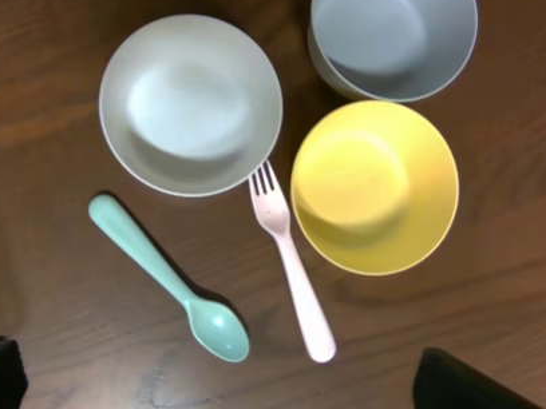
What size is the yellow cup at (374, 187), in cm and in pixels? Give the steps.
Physical span ≈ 12.1 cm
Edges: (374, 102), (374, 274)
Apparent span = 274 − 102 = 172 px
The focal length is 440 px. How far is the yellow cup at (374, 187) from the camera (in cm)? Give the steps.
Depth = focal length × physical span / apparent span = 440 × 12.1 / 172 = 31.0 cm
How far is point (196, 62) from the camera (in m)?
0.320
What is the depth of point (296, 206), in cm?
31.3
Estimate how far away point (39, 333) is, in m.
0.319
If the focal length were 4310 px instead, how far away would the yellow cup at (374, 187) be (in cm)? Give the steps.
Depth = focal length × physical span / apparent span = 4310 × 12.1 / 172 = 303.2 cm
